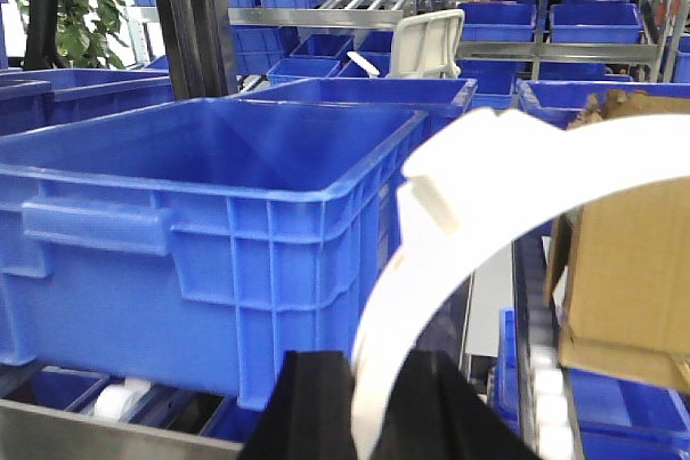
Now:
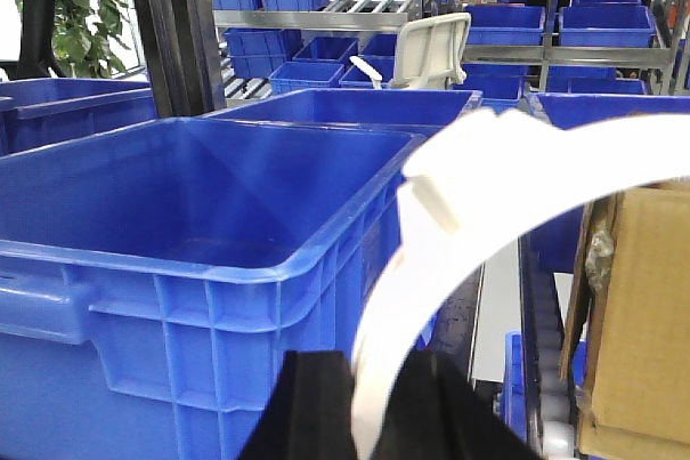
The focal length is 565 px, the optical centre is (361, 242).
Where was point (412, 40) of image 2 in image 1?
[407, 36]
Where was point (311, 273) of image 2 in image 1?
[346, 200]
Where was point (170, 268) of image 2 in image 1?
[239, 191]
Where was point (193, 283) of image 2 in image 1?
[256, 204]
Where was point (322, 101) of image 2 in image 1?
[326, 88]
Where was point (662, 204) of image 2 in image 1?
hidden
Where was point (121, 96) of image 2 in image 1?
[143, 83]
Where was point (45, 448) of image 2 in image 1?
[122, 354]
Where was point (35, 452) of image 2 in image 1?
[113, 358]
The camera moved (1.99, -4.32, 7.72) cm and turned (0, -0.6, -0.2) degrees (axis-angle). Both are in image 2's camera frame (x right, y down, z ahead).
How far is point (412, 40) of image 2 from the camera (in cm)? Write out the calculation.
Match in image 1: (407, 36)
Lens distortion: small
Corrected for the turn = (407, 36) rotated by (0, 0.6, 0.2) degrees = (414, 36)
Parallax in y = 36 − 40 = -4 px, too small to triangulate
Depth ≈ 215.1 cm
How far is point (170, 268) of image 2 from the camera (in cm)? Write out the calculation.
Match in image 1: (239, 191)
Lens distortion: small
Corrected for the turn = (239, 191) rotated by (0, 0.6, 0.2) degrees = (245, 191)
Parallax in y = 191 − 268 = -77 px
Pixels from centre = 191 − 242 = -51 px
Depth = (focal length × move down − pixels from centre × move ahead) / parallax = (565 × (-4.32) − (-51) × 7.72) / (-77) = (-2440.8 − (-393.72)) / (-77) = -2047.08 / (-77) = 26.6 cm
